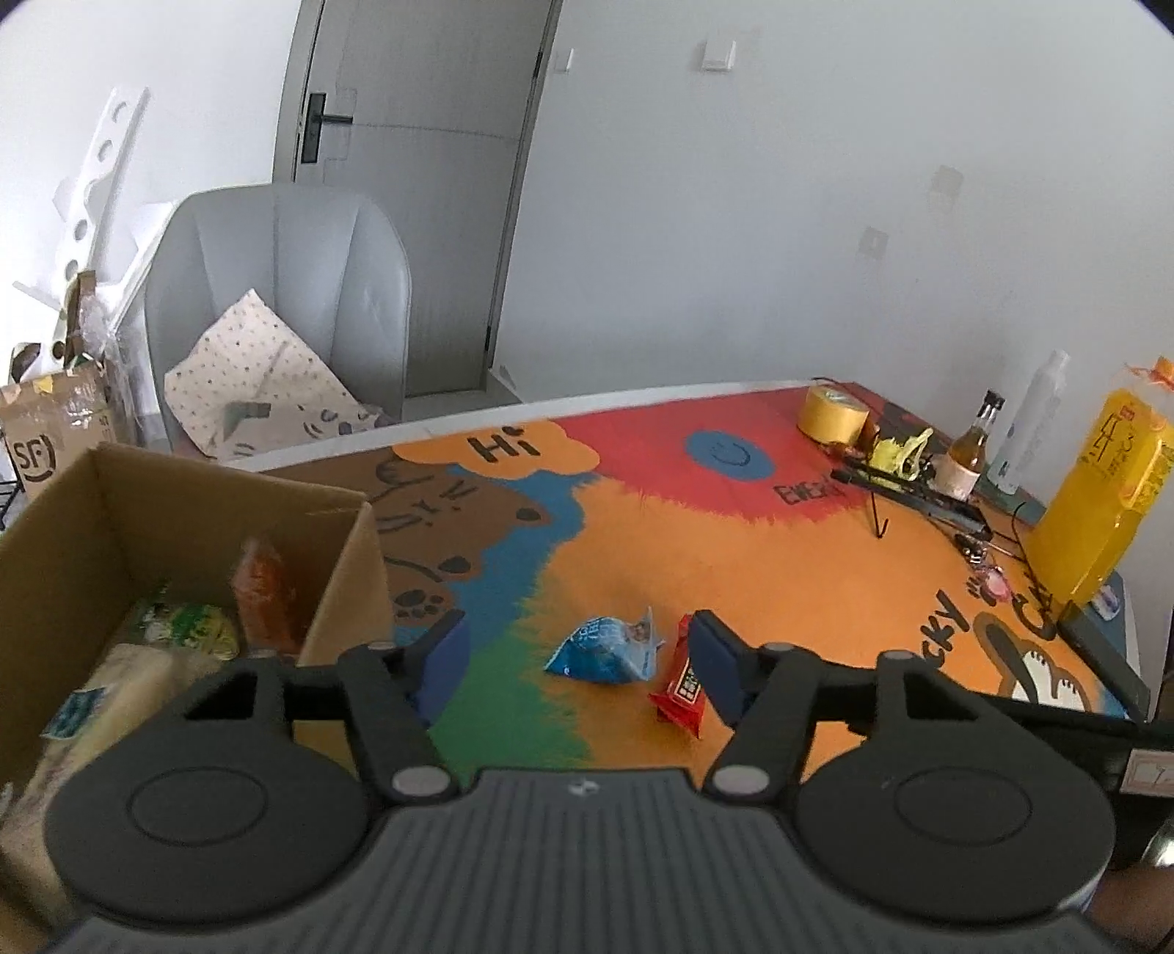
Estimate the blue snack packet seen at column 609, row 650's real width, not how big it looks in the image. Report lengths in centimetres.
3.4 centimetres
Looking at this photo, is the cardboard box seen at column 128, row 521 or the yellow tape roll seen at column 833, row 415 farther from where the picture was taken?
The yellow tape roll
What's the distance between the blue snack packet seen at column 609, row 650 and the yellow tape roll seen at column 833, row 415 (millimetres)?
460 millimetres
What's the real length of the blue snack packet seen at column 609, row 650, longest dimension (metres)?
0.060 metres
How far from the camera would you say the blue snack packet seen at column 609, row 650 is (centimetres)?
25.6 centimetres
